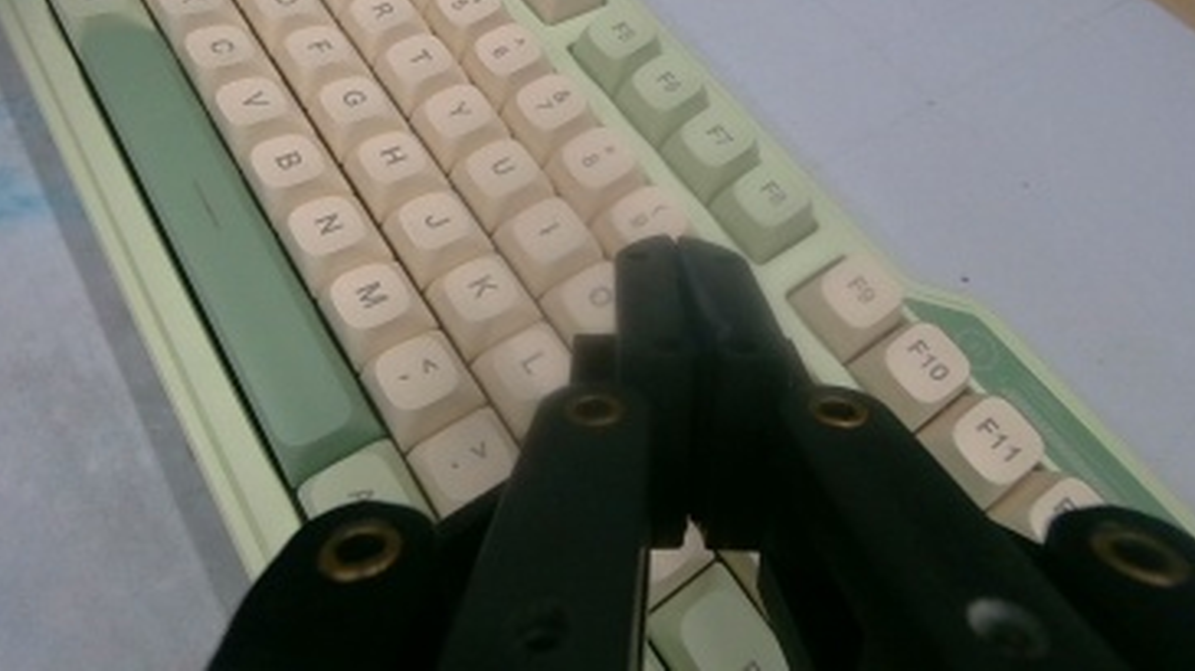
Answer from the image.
[request] To get the keyboard at pixel (384, 116) centred in the shot as soon as possible, should the camera turn left or right?
[reply] left
[request] With the camera turning leftward, would whatever is at the centre of the current view leave the shot earlier or later than the green space bar?
[reply] earlier
